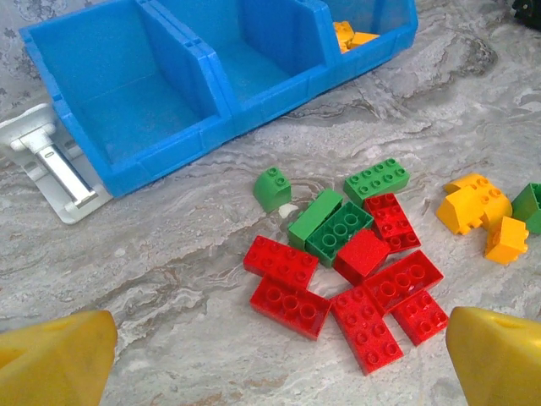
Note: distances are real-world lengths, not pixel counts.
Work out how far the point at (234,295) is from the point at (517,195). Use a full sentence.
The 3D distance between the point at (234,295) and the point at (517,195) comes to 297 millimetres.
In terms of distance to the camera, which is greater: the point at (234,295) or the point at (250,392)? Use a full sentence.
In terms of distance to the camera, between the point at (234,295) and the point at (250,392) the larger belongs to the point at (234,295).
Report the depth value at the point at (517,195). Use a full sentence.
From the viewpoint of this photo, the point at (517,195) is 328 millimetres away.
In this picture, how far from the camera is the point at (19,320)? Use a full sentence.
Relative to the camera, the point at (19,320) sits at a depth of 307 millimetres.
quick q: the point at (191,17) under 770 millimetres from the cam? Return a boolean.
true
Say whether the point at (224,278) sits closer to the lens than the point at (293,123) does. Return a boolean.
true
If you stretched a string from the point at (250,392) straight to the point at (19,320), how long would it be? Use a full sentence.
The distance from the point at (250,392) to the point at (19,320) is 227 millimetres.
